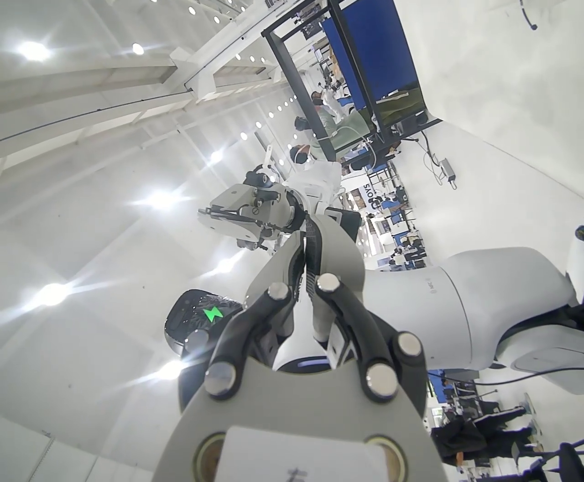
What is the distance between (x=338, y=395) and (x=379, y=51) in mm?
1959

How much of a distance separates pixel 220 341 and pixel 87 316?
4377mm

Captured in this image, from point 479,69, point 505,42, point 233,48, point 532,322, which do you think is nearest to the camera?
point 505,42

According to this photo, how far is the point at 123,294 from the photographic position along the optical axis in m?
3.338

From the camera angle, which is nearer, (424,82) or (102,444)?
(424,82)

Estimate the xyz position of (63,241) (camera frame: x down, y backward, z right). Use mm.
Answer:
(126, -2869, -3402)

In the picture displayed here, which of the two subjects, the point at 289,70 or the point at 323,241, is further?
the point at 289,70

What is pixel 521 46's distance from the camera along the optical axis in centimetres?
21.0

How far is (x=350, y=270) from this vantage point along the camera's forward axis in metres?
0.100

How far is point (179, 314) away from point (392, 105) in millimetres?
2098

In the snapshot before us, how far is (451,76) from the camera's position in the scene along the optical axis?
39.8cm

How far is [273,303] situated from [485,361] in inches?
21.37

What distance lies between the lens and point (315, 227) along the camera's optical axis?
114mm

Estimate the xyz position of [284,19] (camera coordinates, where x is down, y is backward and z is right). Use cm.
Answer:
(-103.8, -99.8, -6.2)

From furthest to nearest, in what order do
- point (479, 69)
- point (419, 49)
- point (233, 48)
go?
point (233, 48), point (419, 49), point (479, 69)

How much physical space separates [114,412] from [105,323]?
53.04 inches

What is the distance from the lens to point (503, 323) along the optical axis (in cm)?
37.1

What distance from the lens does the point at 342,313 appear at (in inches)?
3.07

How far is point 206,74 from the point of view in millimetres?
4749

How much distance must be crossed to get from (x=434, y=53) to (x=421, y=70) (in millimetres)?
119

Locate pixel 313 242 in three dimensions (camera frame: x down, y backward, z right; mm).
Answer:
(5, -113, 9)

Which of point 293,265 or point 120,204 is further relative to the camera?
point 120,204

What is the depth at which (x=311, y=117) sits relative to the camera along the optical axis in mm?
1395
